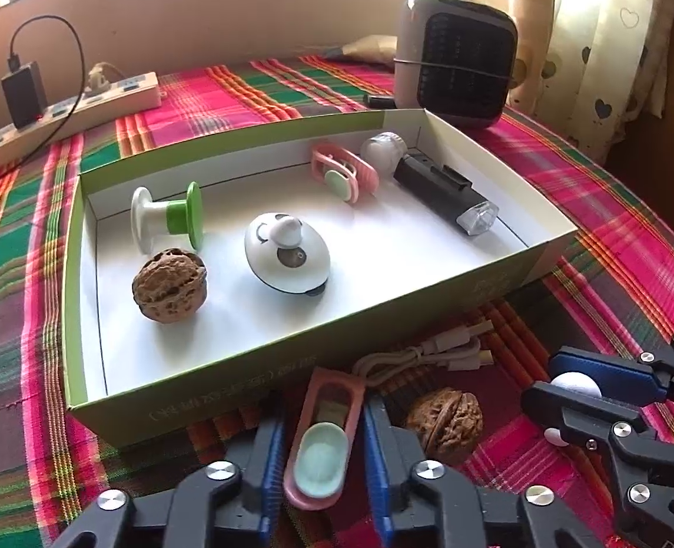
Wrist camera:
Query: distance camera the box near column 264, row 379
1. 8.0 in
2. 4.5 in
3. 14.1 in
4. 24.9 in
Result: 2.
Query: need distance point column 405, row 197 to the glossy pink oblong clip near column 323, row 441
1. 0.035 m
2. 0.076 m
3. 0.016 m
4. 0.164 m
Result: 4.
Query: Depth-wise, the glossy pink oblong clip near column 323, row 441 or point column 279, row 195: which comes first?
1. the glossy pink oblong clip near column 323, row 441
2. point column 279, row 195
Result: 1.
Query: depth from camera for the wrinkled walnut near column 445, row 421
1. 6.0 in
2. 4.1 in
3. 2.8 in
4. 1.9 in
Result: 2.
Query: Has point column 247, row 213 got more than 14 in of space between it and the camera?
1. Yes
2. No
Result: 2.
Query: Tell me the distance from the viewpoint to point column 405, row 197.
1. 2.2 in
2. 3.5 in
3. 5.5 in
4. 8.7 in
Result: 4.
